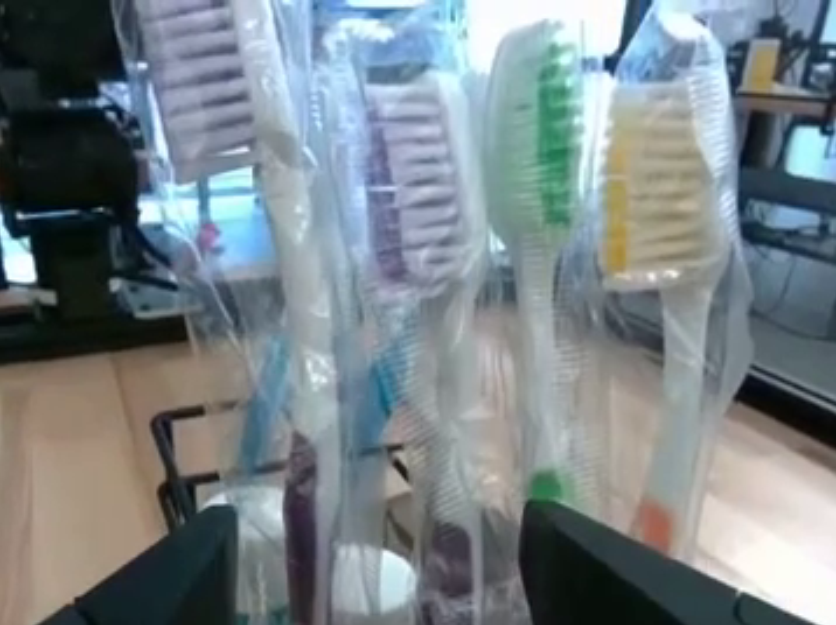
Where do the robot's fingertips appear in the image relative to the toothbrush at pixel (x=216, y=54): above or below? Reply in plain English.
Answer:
In the image, the robot's fingertips are below the toothbrush at pixel (x=216, y=54).
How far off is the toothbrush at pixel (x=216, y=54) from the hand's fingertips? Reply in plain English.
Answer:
Around 7.3 cm to the toothbrush at pixel (x=216, y=54).
